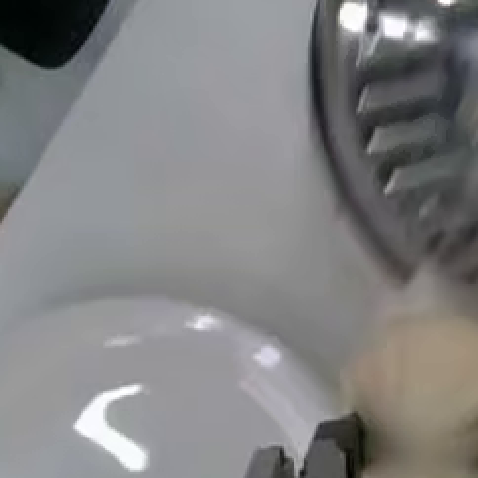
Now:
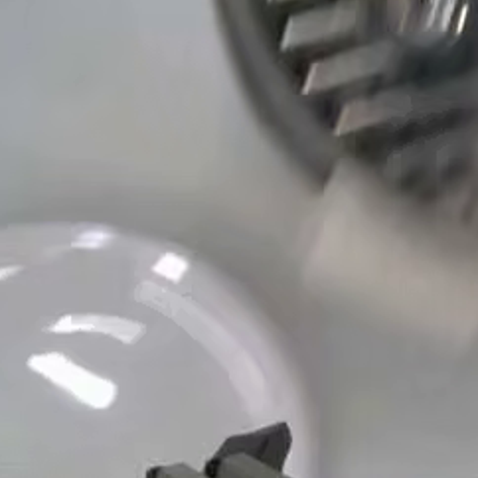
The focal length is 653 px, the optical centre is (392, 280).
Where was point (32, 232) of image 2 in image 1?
[119, 305]
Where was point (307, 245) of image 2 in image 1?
[366, 324]
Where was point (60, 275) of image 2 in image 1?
[140, 346]
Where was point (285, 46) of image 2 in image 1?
[371, 153]
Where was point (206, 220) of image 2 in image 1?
[274, 298]
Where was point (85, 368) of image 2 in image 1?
[157, 434]
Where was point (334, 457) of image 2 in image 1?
out of view
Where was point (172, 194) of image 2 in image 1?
[245, 274]
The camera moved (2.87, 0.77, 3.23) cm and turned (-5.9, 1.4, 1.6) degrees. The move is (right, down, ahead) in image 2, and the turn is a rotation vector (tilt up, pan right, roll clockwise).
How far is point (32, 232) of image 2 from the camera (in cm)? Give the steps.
Same point in image 1: (119, 305)
Lens distortion: small
Corrected for the turn = (119, 305) rotated by (5.9, -1.4, -1.6) degrees = (100, 246)
Parallax in x = 100 - 32 = 68 px
Pixels from centre = 100 - 392 = -292 px
Depth = (focal length * move right - pixels from centre * move ahead) / parallax = (653 * 2.87 - (-292) * 3.23) / 68 = (1874.11 - (-943.16)) / 68 = 2817.27 / 68 = 41.4 cm
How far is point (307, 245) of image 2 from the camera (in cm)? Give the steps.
Same point in image 1: (366, 324)
Lens distortion: small
Corrected for the turn = (366, 324) rotated by (5.9, -1.4, -1.6) degrees = (350, 258)
Parallax in x = 350 - 307 = 43 px
Pixels from centre = 350 - 392 = -42 px
Depth = (focal length * move right - pixels from centre * move ahead) / parallax = (653 * 2.87 - (-42) * 3.23) / 43 = (1874.11 - (-135.66)) / 43 = 2009.77 / 43 = 46.7 cm
